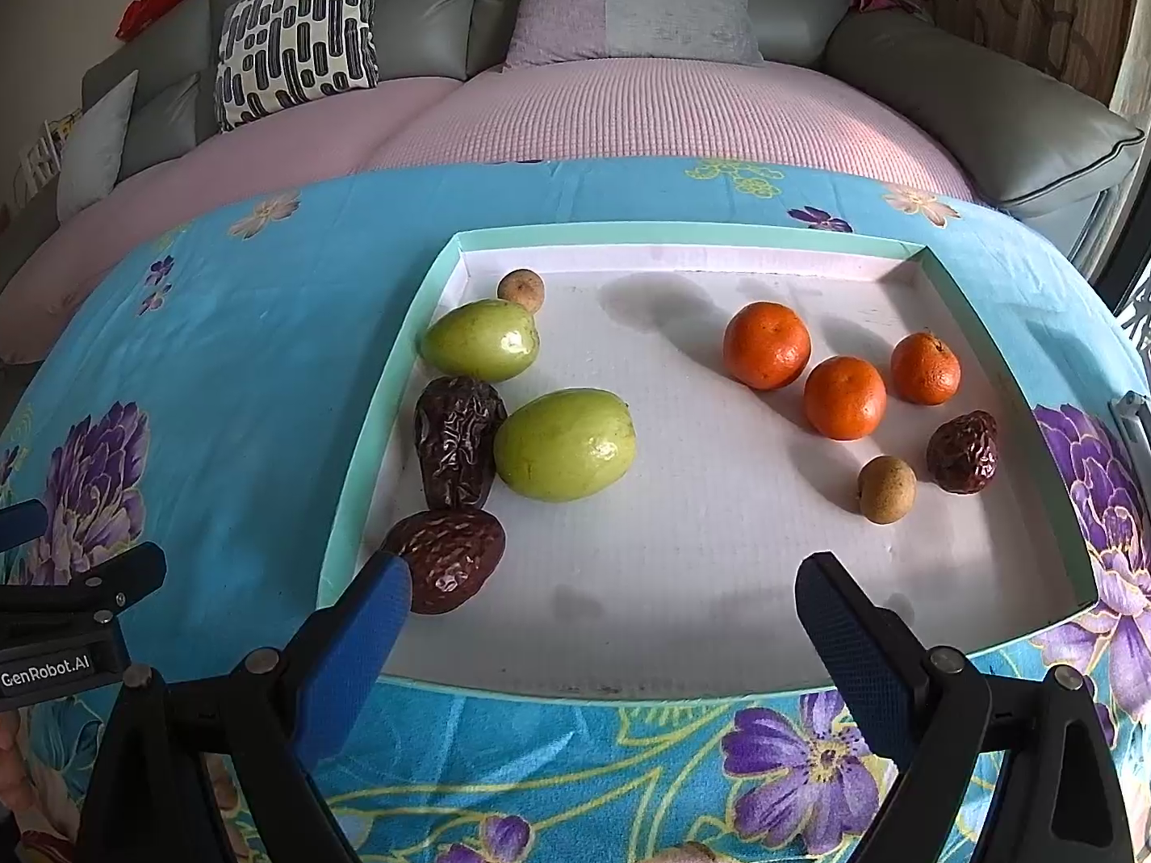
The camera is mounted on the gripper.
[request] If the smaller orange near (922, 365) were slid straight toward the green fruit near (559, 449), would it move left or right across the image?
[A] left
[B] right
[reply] A
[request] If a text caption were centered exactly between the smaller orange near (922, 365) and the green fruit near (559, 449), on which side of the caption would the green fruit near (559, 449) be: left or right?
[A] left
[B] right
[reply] A
